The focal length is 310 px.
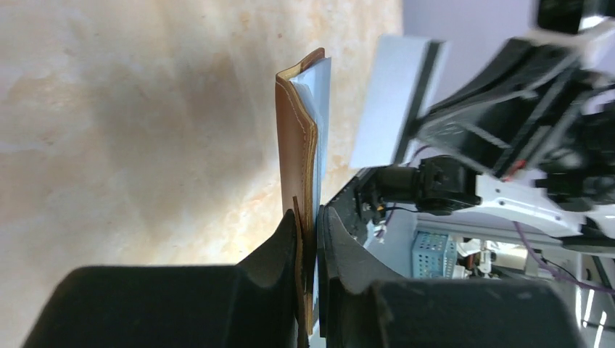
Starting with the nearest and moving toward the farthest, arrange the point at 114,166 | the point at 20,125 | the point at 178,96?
the point at 20,125 < the point at 114,166 < the point at 178,96

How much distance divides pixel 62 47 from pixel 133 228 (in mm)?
97

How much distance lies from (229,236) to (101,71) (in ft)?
0.466

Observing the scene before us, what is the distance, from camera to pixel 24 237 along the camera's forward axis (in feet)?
0.447

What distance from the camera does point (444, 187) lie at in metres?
0.456

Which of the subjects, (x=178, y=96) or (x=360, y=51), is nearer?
(x=178, y=96)

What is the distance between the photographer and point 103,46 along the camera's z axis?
159mm

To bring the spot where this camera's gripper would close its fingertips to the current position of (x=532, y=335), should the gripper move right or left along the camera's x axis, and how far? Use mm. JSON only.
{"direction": "right", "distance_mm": 22}

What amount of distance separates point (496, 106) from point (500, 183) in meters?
0.288

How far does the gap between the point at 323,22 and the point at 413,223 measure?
629mm

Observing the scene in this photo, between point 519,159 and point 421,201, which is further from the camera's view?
point 421,201

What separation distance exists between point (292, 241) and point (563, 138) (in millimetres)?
262

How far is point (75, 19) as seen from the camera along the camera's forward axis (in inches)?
5.82

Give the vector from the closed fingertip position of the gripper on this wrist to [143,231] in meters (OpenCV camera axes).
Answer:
(-0.100, 0.015, 0.035)

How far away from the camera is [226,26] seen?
0.232m

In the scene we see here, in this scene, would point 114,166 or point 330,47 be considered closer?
point 114,166

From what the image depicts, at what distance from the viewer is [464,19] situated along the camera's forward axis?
0.646 m

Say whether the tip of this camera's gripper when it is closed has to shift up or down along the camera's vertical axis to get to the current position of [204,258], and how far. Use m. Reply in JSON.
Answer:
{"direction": "down", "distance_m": 0.042}

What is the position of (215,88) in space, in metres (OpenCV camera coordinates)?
(-0.071, -0.062, 0.226)

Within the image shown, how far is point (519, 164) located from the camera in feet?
0.765

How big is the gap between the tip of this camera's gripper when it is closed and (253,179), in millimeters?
131

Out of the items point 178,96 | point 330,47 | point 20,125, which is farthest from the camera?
point 330,47

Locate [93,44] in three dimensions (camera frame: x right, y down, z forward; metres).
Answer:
(-0.110, -0.065, 0.155)

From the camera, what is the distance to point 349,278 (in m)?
0.073

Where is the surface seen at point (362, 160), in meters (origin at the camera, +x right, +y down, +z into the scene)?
(0.034, -0.009, 0.215)

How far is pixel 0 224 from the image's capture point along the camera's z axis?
0.424ft

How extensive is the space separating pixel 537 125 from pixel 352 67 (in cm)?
26.5
